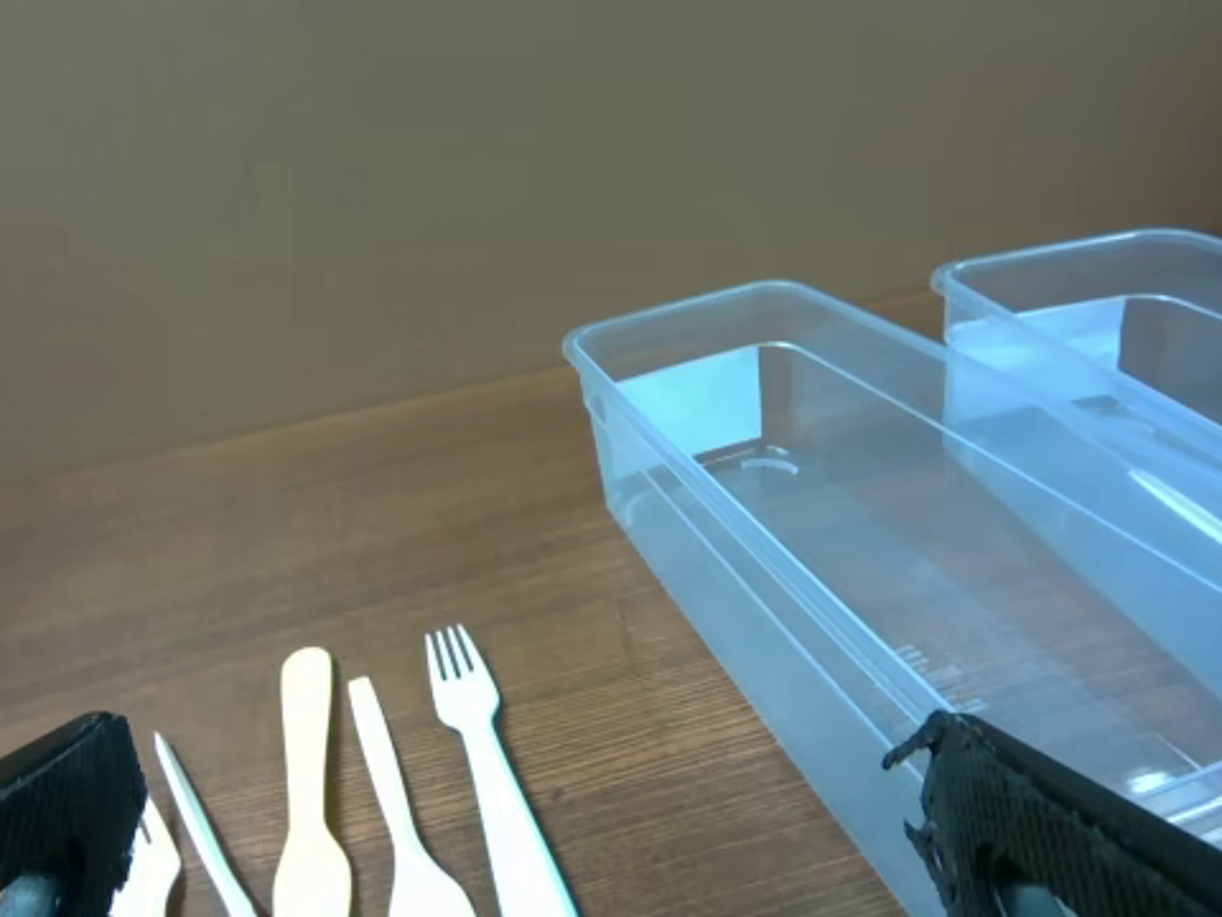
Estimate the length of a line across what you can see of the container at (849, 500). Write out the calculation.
Physical size ≈ 15.7 cm
Edges: (799, 765), (1108, 444)
Apparent size = √((1108 - 799)² + (765 - 444)²) = 446 px
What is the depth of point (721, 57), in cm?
54.4
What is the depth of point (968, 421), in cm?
34.1
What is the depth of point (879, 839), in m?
0.249
